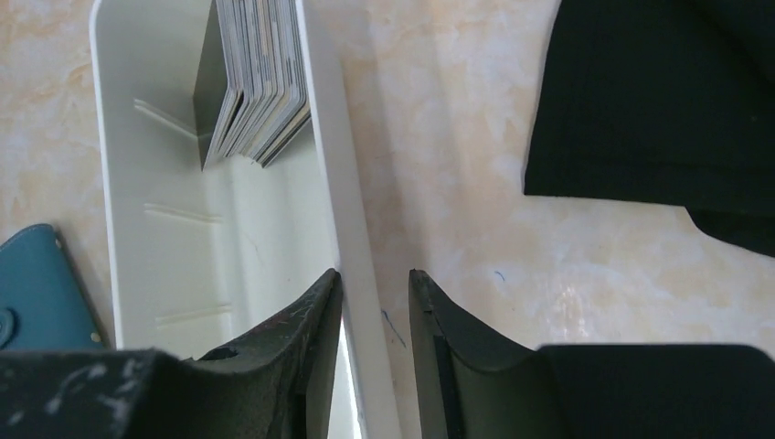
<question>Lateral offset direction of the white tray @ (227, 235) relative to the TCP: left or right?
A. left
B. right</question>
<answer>A</answer>
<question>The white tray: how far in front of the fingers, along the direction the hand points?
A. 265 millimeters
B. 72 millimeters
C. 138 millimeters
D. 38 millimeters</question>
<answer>B</answer>
